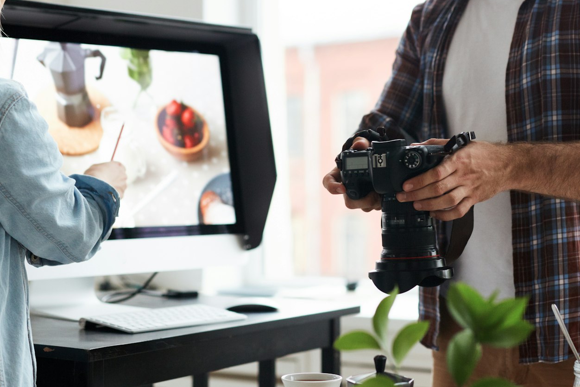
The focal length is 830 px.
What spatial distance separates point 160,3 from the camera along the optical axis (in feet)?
8.36

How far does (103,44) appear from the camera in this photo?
166 centimetres

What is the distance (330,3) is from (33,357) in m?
1.80

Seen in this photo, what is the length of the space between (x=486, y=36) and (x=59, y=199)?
83 cm

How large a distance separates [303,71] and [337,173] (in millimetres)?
1618

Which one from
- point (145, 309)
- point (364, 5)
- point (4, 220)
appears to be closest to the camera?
point (4, 220)

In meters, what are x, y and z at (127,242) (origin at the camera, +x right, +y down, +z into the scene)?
(-0.32, 0.09, 1.65)

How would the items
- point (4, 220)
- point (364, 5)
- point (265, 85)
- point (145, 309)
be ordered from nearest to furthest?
1. point (4, 220)
2. point (145, 309)
3. point (265, 85)
4. point (364, 5)

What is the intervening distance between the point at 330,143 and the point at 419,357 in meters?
1.57

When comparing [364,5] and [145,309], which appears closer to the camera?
[145,309]

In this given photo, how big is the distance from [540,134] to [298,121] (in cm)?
155

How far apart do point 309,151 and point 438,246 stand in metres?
1.50

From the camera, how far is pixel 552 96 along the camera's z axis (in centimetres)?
136

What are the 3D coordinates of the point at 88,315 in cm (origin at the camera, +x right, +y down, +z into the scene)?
(-38, 23, 158)

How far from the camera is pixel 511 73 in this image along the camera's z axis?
1.42 m

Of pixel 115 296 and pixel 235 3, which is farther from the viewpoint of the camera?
pixel 235 3

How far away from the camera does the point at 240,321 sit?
156 cm

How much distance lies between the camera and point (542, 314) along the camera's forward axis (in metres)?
1.33

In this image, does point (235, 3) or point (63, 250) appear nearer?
point (63, 250)

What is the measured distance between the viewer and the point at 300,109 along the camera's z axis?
9.47 ft

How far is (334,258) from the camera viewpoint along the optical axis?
15.5ft

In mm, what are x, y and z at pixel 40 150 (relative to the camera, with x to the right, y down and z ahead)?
(-312, -54, 1047)

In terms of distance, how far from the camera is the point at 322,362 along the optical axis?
6.01ft
